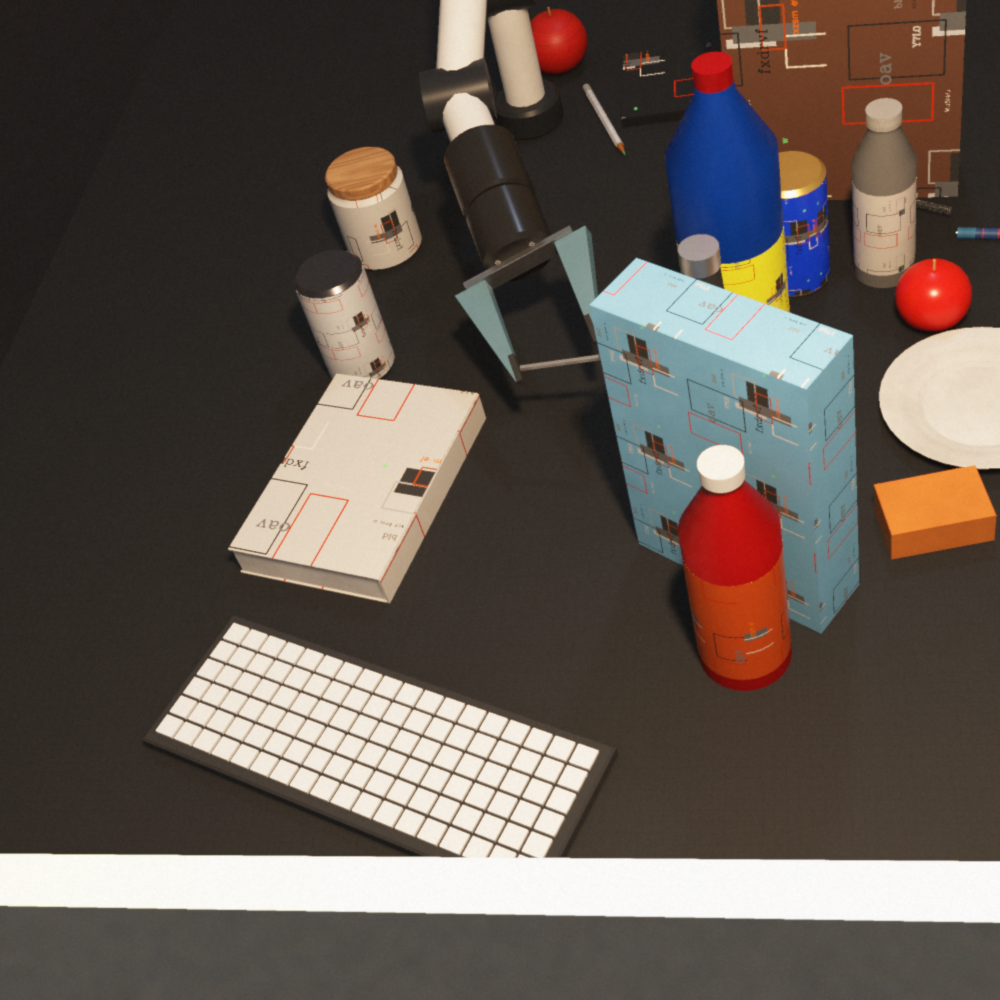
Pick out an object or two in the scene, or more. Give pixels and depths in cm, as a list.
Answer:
- bottle [884,198]: 123.0 cm
- book [360,486]: 122.9 cm

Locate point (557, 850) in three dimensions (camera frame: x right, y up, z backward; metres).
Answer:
(0.040, -0.244, -0.983)

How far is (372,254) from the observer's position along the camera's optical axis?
145.4 centimetres

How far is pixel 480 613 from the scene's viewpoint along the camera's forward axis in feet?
3.779

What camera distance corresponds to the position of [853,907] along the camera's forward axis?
1.472 feet

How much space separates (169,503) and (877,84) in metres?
0.756

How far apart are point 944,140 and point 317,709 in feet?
2.562

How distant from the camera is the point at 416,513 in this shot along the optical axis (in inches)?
47.16

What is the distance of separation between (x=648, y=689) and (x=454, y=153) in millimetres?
522

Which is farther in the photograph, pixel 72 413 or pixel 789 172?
pixel 72 413

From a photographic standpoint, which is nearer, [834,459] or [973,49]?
[834,459]

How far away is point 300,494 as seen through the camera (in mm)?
1237

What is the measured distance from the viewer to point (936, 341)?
1226 millimetres

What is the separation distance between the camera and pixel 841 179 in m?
1.380

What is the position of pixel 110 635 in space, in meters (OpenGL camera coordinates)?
(-0.336, -0.117, -1.219)

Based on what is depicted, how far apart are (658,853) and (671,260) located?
63.5 cm

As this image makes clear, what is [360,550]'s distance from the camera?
1.180m

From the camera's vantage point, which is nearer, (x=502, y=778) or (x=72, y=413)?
(x=502, y=778)
